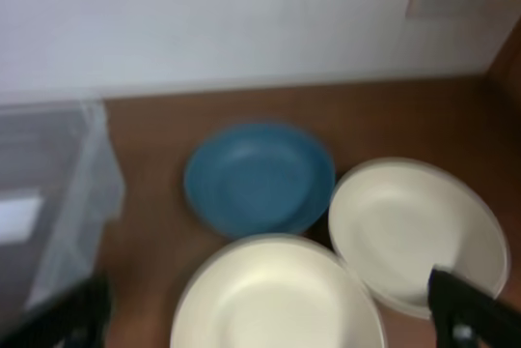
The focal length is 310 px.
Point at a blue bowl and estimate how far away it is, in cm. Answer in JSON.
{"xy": [260, 172], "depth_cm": 48.5}
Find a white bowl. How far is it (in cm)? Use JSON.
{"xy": [272, 296], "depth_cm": 36.3}
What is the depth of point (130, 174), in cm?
48.7
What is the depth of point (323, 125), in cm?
55.8
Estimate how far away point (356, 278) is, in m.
0.337
